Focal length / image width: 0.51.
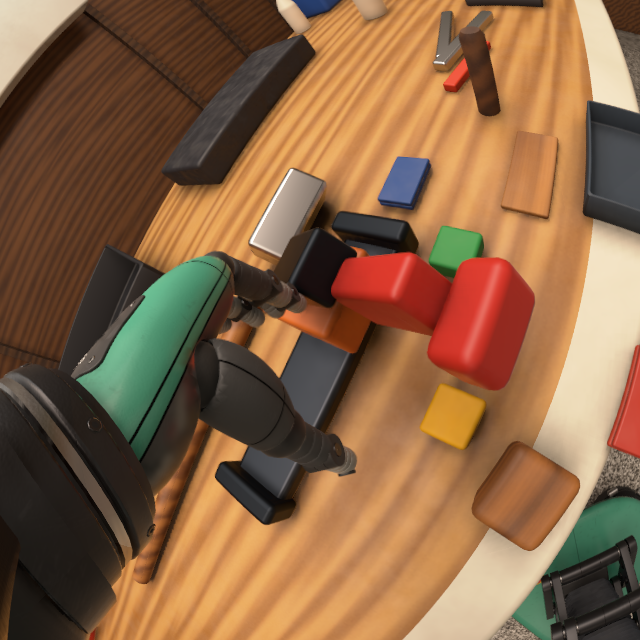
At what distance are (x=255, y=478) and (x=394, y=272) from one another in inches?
11.91

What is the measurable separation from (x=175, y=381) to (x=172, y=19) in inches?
90.60

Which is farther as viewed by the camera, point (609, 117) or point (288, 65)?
point (288, 65)

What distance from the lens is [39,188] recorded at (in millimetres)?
1103

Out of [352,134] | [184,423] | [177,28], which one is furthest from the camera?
[177,28]

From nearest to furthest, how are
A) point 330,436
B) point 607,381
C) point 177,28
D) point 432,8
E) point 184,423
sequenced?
point 184,423
point 330,436
point 607,381
point 432,8
point 177,28

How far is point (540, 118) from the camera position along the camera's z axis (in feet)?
1.053

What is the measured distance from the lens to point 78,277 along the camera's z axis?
1.437m

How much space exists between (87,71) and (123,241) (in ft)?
3.385

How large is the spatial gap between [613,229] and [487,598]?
41.0 cm

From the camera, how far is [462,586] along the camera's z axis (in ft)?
0.726

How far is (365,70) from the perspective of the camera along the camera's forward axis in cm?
54.6

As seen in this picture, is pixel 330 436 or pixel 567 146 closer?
pixel 330 436

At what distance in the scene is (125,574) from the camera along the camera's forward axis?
46.0 centimetres

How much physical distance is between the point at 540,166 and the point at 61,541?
471mm

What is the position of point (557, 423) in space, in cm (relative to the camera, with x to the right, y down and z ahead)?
(22.2, 9.7, 23.4)

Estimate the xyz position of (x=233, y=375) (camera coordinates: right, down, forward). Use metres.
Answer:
(-0.027, 0.017, 0.096)

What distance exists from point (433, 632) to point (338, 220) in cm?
48.6

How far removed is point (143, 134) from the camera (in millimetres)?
1440

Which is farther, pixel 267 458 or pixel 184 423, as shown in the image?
pixel 267 458

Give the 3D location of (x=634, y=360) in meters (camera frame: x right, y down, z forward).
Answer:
(0.294, 0.038, 0.198)

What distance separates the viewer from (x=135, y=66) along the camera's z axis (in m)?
1.206

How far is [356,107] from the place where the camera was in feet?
1.682
